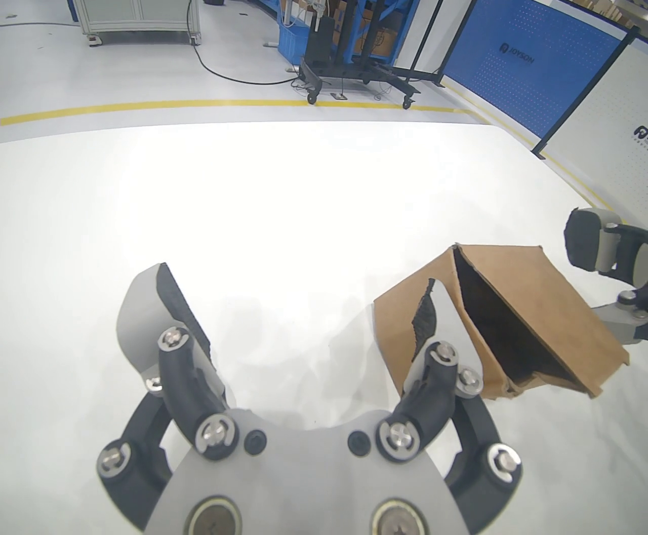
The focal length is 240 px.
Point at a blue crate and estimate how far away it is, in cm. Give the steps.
Location: (293, 38)
Opposite edges: (292, 64), (294, 22)
Apparent size = sqrt((294 - 292)^2 + (64 - 22)^2) = 42 px
Real size: about 37.6 cm
Depth = focal length * real size / apparent size = 240 * 37.6 / 42 = 214.9 cm
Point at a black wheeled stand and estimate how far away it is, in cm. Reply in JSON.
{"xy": [318, 66], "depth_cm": 185.6}
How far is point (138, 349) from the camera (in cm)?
7.4
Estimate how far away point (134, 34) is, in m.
2.065
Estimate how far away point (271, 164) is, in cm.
25.9
